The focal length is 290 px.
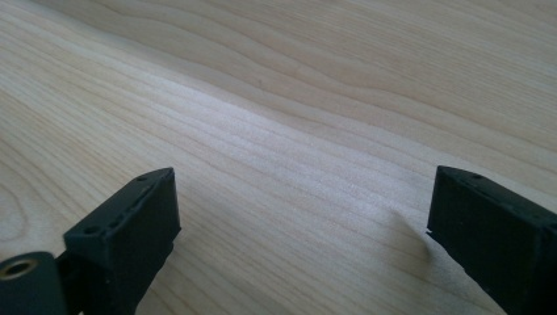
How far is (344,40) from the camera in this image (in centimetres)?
15.3

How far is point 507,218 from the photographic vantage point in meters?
0.062

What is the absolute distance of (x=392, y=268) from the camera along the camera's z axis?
9.8 centimetres

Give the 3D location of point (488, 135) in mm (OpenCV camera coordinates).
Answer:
(93, -10, 125)

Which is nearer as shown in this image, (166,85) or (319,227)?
(319,227)

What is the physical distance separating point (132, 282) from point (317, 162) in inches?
3.06

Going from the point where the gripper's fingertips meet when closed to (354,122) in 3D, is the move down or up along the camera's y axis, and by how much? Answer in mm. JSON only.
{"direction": "up", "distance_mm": 24}

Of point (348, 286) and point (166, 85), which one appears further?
point (166, 85)

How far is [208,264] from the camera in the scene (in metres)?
0.098

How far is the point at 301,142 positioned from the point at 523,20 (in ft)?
0.507

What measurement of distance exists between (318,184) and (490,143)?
79mm

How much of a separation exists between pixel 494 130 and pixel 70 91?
0.196 m

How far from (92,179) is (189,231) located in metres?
0.046

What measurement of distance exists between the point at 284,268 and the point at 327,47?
0.112 meters

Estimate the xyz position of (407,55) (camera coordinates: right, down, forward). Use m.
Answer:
(0.068, -0.054, 0.148)

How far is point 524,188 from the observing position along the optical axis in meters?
0.113

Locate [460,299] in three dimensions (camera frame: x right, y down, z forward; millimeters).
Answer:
(61, 47, 94)

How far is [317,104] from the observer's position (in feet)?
0.432

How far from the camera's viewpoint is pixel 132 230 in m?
0.064

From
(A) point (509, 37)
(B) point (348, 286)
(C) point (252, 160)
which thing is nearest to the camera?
(B) point (348, 286)

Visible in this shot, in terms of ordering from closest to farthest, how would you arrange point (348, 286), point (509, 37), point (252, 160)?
point (348, 286) → point (252, 160) → point (509, 37)

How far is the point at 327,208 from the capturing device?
108mm

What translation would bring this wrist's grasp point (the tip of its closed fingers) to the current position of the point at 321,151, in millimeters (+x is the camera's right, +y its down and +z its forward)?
(9, -11, 8)

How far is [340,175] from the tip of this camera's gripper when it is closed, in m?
0.017

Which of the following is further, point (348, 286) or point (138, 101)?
point (138, 101)

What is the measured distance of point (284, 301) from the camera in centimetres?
9.3

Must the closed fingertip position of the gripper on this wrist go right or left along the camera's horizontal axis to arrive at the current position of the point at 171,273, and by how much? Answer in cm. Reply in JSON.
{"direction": "left", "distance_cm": 4.5}
